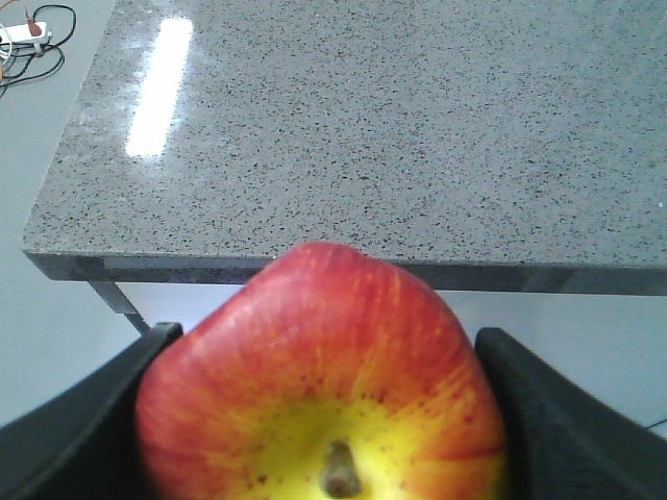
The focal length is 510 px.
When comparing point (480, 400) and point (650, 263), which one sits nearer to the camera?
point (480, 400)

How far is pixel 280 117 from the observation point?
1.286 ft

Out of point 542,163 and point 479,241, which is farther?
point 542,163

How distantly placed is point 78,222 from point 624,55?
447mm

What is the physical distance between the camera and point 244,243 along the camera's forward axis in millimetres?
331

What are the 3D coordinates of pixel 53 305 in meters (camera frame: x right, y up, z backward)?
(-0.661, -0.168, -1.234)

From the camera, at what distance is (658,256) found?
329mm

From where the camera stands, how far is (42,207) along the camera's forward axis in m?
0.345

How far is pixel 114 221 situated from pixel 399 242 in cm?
18.7

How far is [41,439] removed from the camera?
7.1 cm

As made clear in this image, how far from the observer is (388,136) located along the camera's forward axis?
382 millimetres

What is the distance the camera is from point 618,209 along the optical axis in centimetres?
34.9

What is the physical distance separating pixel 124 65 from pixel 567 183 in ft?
1.161

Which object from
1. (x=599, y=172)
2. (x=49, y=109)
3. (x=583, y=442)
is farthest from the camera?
(x=49, y=109)

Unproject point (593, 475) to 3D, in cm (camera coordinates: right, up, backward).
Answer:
(3.2, -3.0, -6.4)

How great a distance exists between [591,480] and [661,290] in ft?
1.112

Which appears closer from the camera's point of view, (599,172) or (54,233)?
(54,233)

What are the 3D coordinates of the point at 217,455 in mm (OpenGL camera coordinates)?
(-18, -35, -81)

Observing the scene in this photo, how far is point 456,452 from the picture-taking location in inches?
3.20

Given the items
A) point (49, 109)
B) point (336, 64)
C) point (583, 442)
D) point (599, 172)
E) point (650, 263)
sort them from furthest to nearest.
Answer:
point (49, 109), point (336, 64), point (599, 172), point (650, 263), point (583, 442)

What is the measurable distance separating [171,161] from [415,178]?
6.82 inches

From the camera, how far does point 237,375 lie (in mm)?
84

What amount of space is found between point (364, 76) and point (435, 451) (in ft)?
1.225
